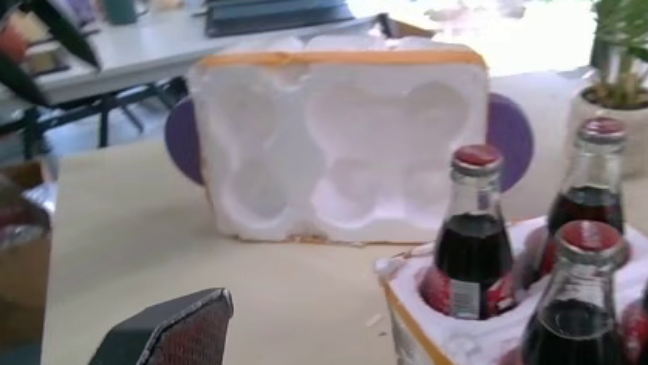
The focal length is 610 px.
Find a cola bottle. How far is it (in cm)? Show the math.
Position in the image: (466, 285)
Edges: (467, 146), (467, 319)
Size in pixels = 319 − 146 = 173 px
True size ≈ 9.9 cm
Depth = focal length × true size ÷ size in pixels = 610 × 9.9 ÷ 173 = 34.9 cm
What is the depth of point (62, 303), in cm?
55.7
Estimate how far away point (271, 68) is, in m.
0.500
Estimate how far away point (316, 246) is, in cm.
61.1
